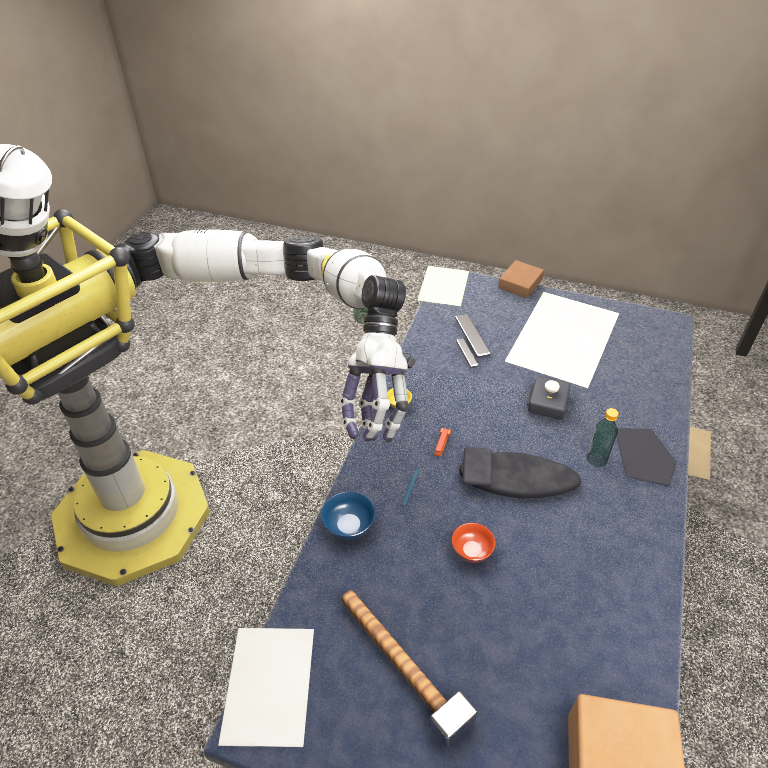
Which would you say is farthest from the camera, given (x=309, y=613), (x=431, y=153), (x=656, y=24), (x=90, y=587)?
(x=431, y=153)

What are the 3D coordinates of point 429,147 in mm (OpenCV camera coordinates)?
(233, -1211, 3538)

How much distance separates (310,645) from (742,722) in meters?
1.49

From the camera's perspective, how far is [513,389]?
86.77 inches

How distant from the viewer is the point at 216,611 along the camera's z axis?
8.011ft

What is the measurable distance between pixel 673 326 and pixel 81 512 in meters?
2.24

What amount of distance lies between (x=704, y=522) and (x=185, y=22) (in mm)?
3380

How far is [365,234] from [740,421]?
221.2cm

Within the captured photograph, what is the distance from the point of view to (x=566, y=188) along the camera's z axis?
3.45m

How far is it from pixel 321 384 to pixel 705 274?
6.649ft

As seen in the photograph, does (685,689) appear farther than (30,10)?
No

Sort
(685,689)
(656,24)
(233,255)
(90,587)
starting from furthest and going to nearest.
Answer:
(656,24), (90,587), (685,689), (233,255)

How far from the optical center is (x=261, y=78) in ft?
11.76

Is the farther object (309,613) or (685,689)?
(685,689)

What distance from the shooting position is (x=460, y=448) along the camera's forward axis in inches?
80.03

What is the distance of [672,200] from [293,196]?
2.05 meters

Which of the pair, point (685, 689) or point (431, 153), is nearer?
point (685, 689)

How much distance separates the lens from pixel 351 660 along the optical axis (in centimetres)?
158.8

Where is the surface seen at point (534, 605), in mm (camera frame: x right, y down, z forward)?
(366, 539, 1682)

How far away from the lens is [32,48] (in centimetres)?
322.2

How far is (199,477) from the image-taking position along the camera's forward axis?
2860mm

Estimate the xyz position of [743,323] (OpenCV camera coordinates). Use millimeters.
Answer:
(1843, -310, 3542)

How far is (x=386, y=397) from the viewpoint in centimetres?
160.4
